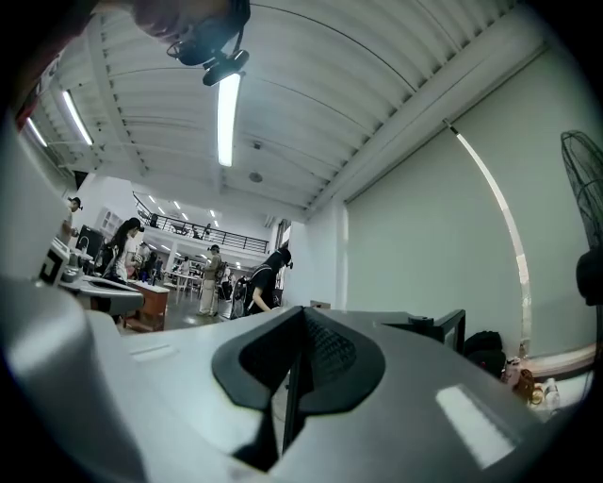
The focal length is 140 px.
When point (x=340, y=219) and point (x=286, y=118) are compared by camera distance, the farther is point (x=340, y=219).
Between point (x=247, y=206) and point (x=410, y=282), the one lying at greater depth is point (x=247, y=206).
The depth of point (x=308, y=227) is 3.0 meters.
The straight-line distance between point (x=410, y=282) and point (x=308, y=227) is 2.2 meters.
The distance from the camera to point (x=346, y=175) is 1.9 meters.
